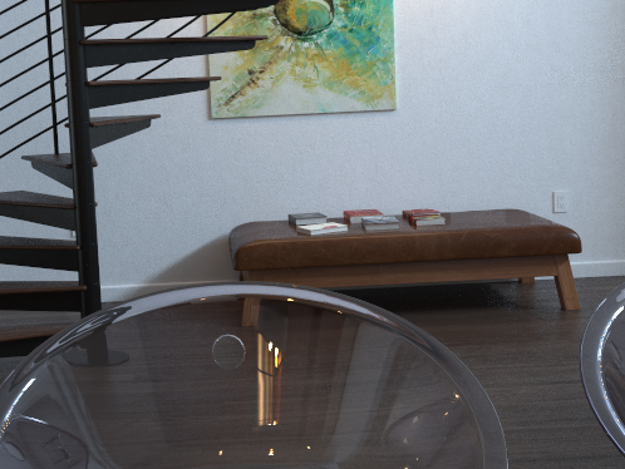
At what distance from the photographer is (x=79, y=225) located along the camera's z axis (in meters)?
5.02

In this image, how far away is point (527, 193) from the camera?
266 inches

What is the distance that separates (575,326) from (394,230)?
3.40ft

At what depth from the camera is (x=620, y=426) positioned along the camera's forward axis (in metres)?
1.15

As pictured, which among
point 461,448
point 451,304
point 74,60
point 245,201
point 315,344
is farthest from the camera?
point 245,201

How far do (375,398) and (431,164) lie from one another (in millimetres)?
5495

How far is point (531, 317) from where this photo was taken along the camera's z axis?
5.79m

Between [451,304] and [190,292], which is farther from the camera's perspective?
[451,304]

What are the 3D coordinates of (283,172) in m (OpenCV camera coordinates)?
(-0.18, -0.37, 6.60)

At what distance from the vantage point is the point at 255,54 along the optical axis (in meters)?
6.48

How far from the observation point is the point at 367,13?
652 cm

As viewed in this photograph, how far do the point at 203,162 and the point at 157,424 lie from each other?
17.5ft

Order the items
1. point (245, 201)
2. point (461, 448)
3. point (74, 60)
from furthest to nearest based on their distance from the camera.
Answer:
1. point (245, 201)
2. point (74, 60)
3. point (461, 448)

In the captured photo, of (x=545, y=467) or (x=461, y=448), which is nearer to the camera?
(x=461, y=448)

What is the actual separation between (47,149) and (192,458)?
541cm

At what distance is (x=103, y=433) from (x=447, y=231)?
473 centimetres

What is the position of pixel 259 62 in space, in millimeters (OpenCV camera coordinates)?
(-313, -1011, 6492)

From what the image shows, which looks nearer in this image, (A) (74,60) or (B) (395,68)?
(A) (74,60)

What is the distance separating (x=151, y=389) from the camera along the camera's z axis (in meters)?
1.28

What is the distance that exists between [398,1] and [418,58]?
350 mm

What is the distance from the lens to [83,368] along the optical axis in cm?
124

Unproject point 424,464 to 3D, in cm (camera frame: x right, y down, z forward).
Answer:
(12, 24, 119)

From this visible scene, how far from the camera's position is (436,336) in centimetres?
544
